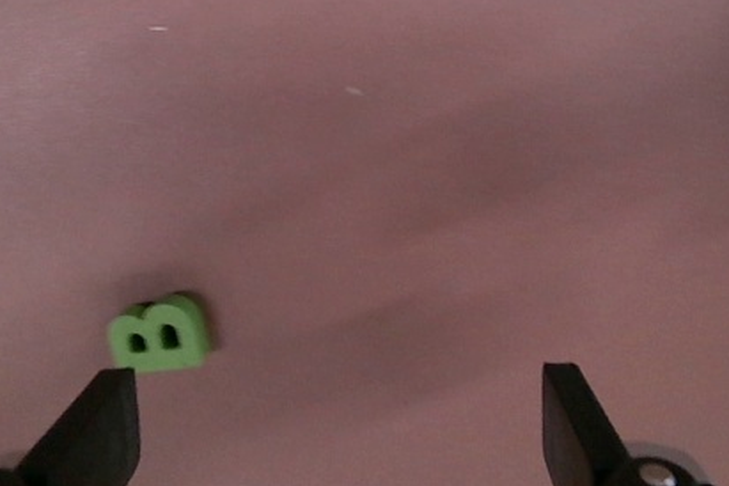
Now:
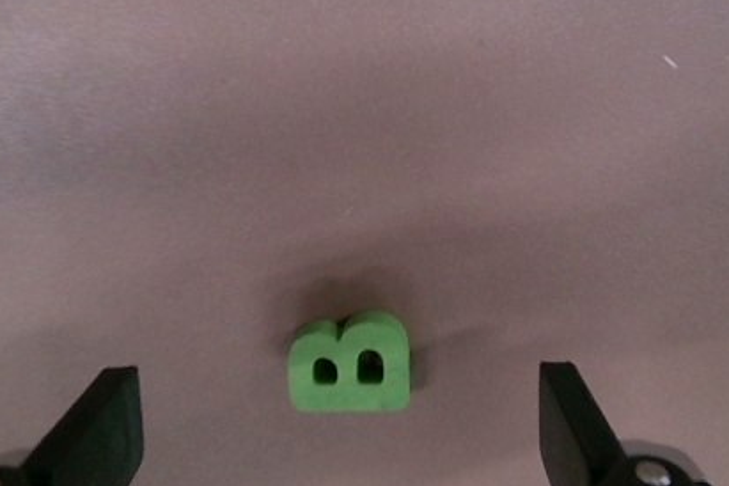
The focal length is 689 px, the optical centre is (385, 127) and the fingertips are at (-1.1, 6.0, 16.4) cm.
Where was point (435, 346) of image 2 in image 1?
[223, 317]
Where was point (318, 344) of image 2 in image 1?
[127, 323]
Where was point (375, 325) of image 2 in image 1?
[169, 305]
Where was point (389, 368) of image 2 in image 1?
[183, 336]
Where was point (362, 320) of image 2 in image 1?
[159, 302]
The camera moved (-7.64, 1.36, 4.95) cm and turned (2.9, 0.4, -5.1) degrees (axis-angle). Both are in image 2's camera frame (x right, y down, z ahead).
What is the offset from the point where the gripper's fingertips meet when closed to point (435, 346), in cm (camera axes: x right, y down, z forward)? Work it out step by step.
In image 1: (223, 317)
Lens distortion: small
Corrected for the turn = (223, 317) rotated by (-2.9, -0.4, 5.1) degrees = (197, 340)
Parallax in x = 197 − 435 = -238 px
Pixels from centre = 197 − 385 = -188 px
Depth = (focal length × move right − pixels from centre × move ahead) ÷ parallax = (689 × (-7.64) − (-188) × 4.95) ÷ (-238) = (-5263.96 − (-930.6)) ÷ (-238) = -4333.36 ÷ (-238) = 18.2 cm
Right of the camera = (x − centre x) × depth ÷ focal length = (435 − 385) × 18.2 ÷ 689 = 1.3 cm
Down from the camera = (y − centre y) × depth ÷ focal length = (346 − 127) × 18.2 ÷ 689 = 5.8 cm
From the fingertips = (right, down, depth) − fingertips = (1.3, 5.8, 18.2) − (-1.1, 6.0, 16.4) = (2.4, -0.2, 1.8) cm
Between the fingers? no
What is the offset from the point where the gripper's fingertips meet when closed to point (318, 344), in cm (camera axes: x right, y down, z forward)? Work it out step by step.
In image 1: (127, 323)
Lens distortion: small
Corrected for the turn = (127, 323) rotated by (-2.9, -0.4, 5.1) degrees = (99, 337)
Parallax in x = 99 − 318 = -219 px
Pixels from centre = 99 − 385 = -286 px
Depth = (focal length × move right − pixels from centre × move ahead) ÷ parallax = (689 × (-7.64) − (-286) × 4.95) ÷ (-219) = (-5263.96 − (-1415.7)) ÷ (-219) = -3848.26 ÷ (-219) = 17.6 cm
Right of the camera = (x − centre x) × depth ÷ focal length = (318 − 385) × 17.6 ÷ 689 = -1.7 cm
Down from the camera = (y − centre y) × depth ÷ focal length = (344 − 127) × 17.6 ÷ 689 = 5.5 cm
From the fingertips = (right, down, depth) − fingertips = (-1.7, 5.5, 17.6) − (-1.1, 6.0, 16.4) = (-0.6, -0.5, 1.2) cm
Between the fingers? maybe
